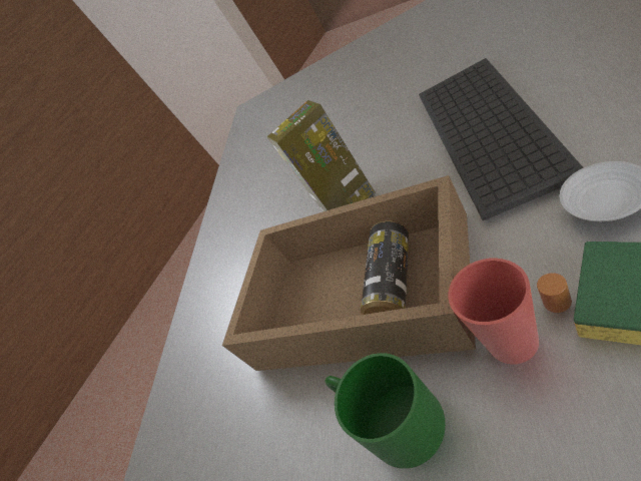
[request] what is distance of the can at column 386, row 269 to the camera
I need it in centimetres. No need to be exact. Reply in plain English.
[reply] Roughly 54cm.
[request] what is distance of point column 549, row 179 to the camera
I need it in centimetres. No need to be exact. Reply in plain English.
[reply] Roughly 55cm.
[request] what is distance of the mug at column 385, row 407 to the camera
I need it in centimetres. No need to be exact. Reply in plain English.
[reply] Roughly 48cm.
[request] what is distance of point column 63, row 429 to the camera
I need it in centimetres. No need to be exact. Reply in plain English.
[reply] Roughly 234cm.
